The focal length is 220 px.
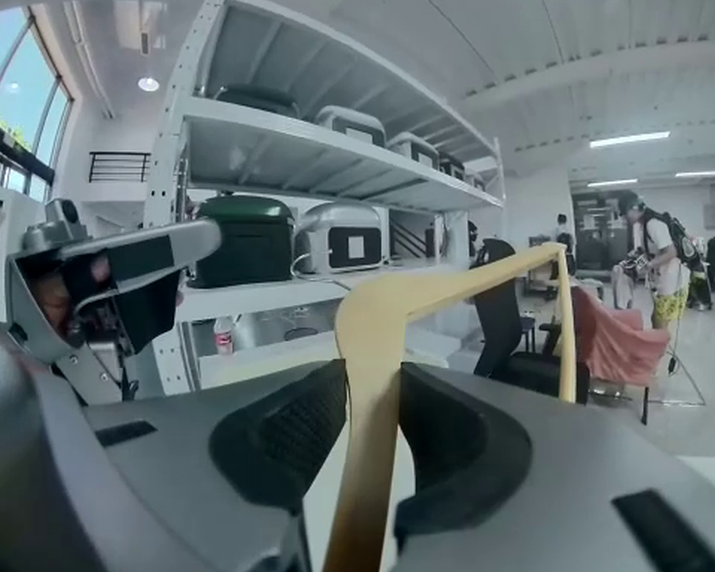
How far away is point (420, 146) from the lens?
2.973ft

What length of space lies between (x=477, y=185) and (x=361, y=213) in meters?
1.126

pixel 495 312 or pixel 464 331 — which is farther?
pixel 464 331

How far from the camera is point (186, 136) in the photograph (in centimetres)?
42.0

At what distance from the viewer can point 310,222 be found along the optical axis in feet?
2.524

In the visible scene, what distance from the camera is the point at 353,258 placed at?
0.806m

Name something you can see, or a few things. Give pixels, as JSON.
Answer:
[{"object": "hanger", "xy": [459, 289]}]

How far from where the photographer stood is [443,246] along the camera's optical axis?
1.932m

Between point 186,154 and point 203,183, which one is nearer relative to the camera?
point 186,154

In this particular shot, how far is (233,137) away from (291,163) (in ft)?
0.854

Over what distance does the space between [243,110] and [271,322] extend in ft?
9.567

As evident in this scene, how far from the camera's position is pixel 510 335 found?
106.1 cm

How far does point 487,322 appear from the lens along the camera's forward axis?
97.2cm

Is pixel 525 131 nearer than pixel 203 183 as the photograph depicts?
No

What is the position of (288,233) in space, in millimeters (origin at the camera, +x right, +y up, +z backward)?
(-199, 147, -620)

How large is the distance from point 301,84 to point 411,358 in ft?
3.586

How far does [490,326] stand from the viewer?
3.180 ft

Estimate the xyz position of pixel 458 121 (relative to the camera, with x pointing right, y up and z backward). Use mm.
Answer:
(550, 901, -964)
